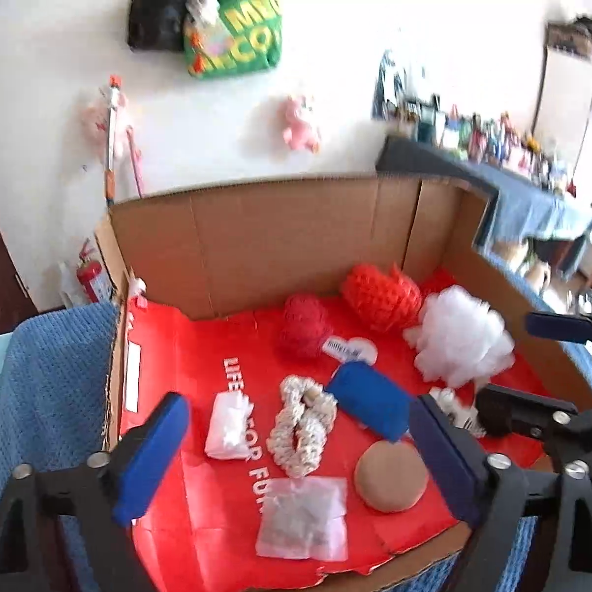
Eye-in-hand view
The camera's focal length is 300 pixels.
[request] In a mirrored copy of the camera image, which side of the white wad would the tan round sponge appear on: right or left? Format: JSON
[reply] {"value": "left"}
[request] With pixel columns counted from the left edge, is the tan round sponge's column minus the centre column positive or negative? Format: JSON
[reply] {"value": "positive"}
[request] Which direction, right or left, in the image should the white wad be carried to place it onto the blue foam block at (371, 401)? Format: JSON
[reply] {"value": "right"}
